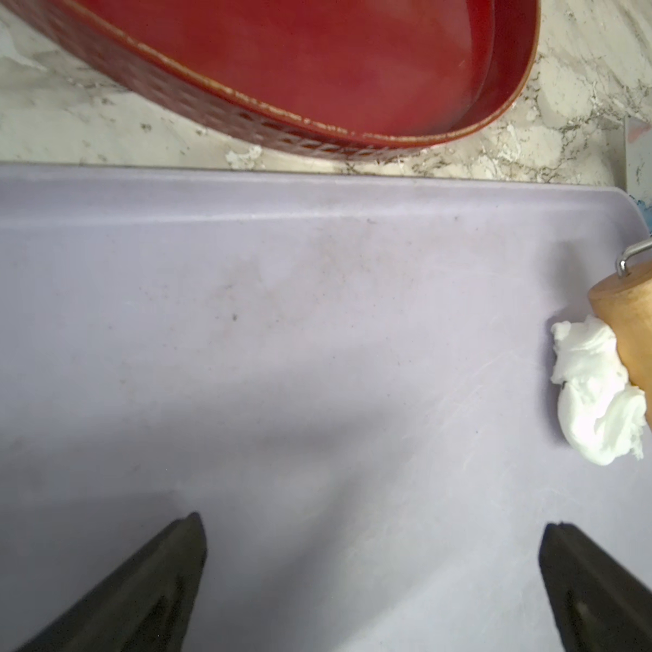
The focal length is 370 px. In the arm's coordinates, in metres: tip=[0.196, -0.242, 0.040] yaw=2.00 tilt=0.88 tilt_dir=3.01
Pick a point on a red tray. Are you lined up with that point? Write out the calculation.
Red tray: at (316, 77)
Spot straight below the gripper: (323, 517)
Error right in the picture ~ -0.011 m
Error up in the picture ~ 0.152 m
Picture right, in the arm's axes = (cos(yaw), sin(yaw)) = (cos(2.00), sin(2.00)) = (-0.416, 0.909)
Picture up, in the arm's axes = (-sin(yaw), cos(yaw)) = (-0.909, -0.416)
Move = error right * picture right + error up * picture up = -0.011 * (-0.416, 0.909) + 0.152 * (-0.909, -0.416) = (-0.134, -0.073) m
Target = tip + move = (0.196, -0.242) + (-0.134, -0.073) = (0.062, -0.315) m
Distance to move = sqrt((-0.134)**2 + (-0.073)**2) = 0.153 m
Lined up (within 0.02 m)? 0.153 >= 0.02, so no
